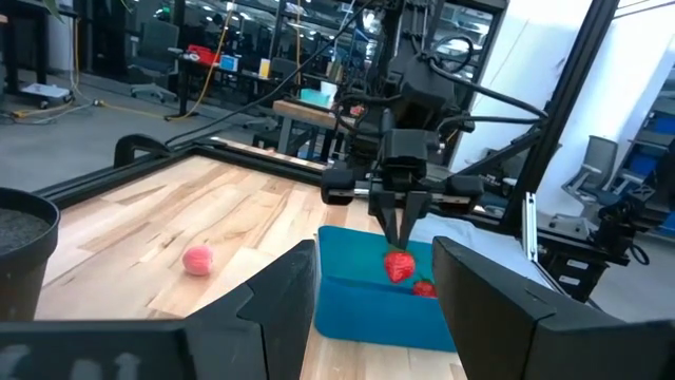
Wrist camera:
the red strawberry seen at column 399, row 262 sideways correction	right by 50 millimeters
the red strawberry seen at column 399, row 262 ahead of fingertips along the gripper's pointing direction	218 millimeters
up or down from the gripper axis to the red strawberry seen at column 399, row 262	down
